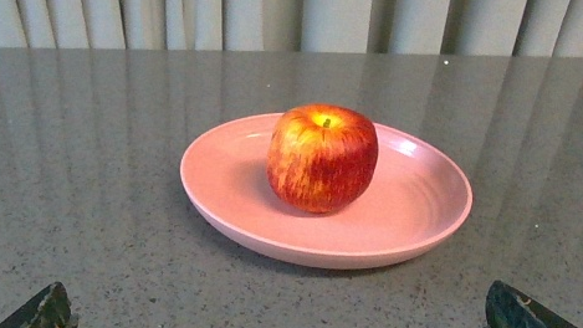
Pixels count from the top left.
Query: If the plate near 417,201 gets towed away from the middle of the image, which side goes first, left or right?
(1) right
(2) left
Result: 1
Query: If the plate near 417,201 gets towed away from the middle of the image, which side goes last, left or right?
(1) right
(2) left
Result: 2
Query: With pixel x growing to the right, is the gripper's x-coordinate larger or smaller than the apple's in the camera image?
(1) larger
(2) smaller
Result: 2
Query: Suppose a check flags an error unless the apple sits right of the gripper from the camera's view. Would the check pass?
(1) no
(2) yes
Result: 2
